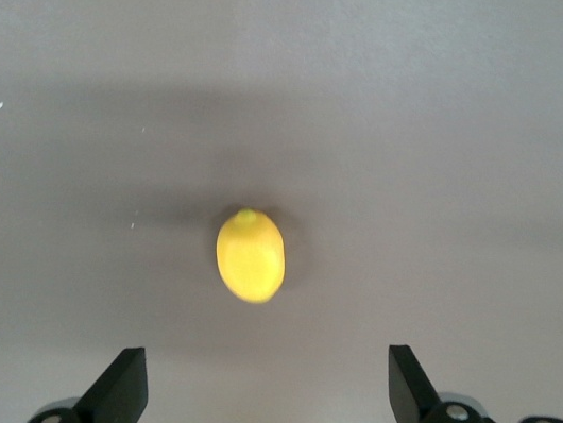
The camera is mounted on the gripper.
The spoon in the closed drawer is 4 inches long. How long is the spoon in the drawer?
The spoon in the drawer is 4 inches long.
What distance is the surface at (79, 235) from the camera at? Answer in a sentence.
From the look of it, the surface at (79, 235) is 41.7 cm from the camera.
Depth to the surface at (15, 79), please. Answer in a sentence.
The surface at (15, 79) appears at a camera distance of 36.8 cm.
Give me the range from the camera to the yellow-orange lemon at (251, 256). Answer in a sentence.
The z-distance from the camera to the yellow-orange lemon at (251, 256) is 36.2 cm.
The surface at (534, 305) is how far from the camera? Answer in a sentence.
The estimated depth of the surface at (534, 305) from the camera is 41.9 cm.
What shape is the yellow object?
Oval
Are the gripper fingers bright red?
No, they're black.
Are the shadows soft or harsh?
Soft and diffuse.
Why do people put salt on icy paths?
Salt lowers the freezing point of water, which helps the ice melt.
